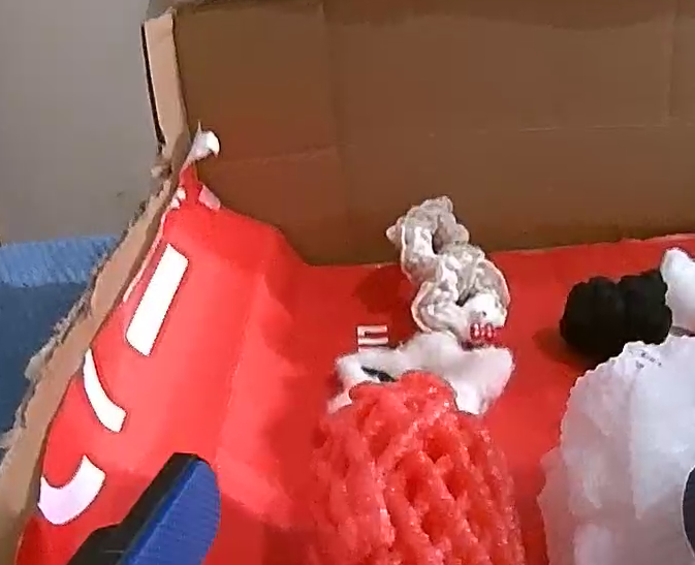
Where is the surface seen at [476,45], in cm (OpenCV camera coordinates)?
(5.5, -10.6, 26.7)

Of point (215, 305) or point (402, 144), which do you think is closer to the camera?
point (215, 305)

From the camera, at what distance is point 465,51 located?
0.268 metres

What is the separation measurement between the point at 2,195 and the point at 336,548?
1593 millimetres

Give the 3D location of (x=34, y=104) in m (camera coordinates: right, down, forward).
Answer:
(-0.731, -0.400, 1.305)

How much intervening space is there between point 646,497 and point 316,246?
8.94 inches

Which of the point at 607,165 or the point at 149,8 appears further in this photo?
the point at 149,8

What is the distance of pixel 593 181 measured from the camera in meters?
0.297

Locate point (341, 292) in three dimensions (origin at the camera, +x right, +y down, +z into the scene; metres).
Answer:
(-0.003, 0.005, 0.297)

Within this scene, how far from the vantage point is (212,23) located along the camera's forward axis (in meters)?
0.263

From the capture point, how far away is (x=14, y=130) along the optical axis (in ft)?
4.397

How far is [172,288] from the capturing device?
0.240 m

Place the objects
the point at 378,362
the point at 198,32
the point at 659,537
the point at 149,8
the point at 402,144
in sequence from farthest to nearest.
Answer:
the point at 149,8
the point at 402,144
the point at 198,32
the point at 378,362
the point at 659,537

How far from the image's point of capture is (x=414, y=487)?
0.128 meters

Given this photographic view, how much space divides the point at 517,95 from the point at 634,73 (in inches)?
2.31

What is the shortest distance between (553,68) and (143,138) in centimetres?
120.9

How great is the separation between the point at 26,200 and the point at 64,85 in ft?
1.048

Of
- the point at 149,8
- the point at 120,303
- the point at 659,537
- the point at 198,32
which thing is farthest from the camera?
the point at 149,8

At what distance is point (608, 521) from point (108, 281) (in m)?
0.158

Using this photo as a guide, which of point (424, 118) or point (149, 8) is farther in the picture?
point (149, 8)

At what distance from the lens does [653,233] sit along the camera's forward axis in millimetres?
310

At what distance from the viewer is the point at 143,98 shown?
4.212 ft

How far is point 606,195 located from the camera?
0.986 ft
